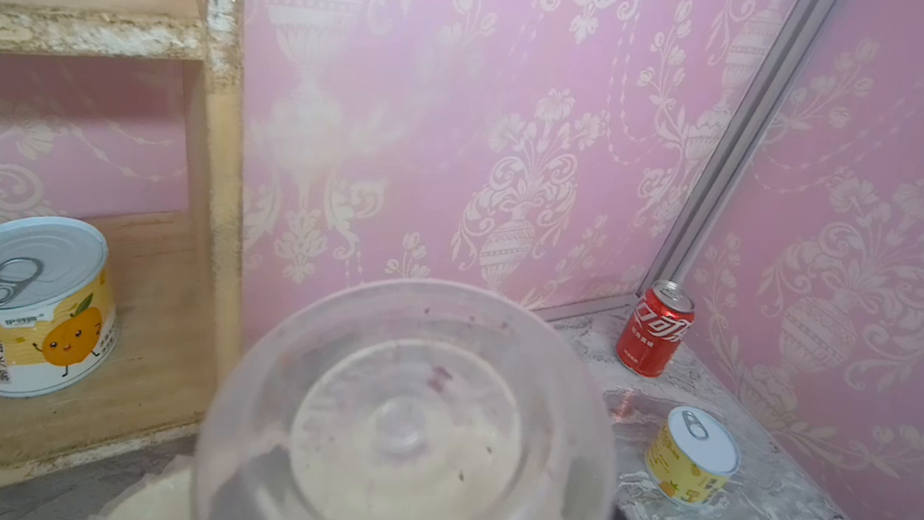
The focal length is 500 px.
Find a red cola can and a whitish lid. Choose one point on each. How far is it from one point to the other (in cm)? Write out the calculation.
Red cola can: pixel (660, 320), depth: about 63.1 cm
Whitish lid: pixel (25, 261), depth: about 27.6 cm
Offset in the image plane: about 53.3 cm
Depth offset = 63.1 - 27.6 = 35.5 cm
Total distance = sqrt(offset in the image plane^2 + depth offset^2) = sqrt(53.3^2 + 35.5^2) = 64.0 cm
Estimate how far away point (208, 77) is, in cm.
19.1
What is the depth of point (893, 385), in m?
0.578
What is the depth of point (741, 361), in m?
0.739
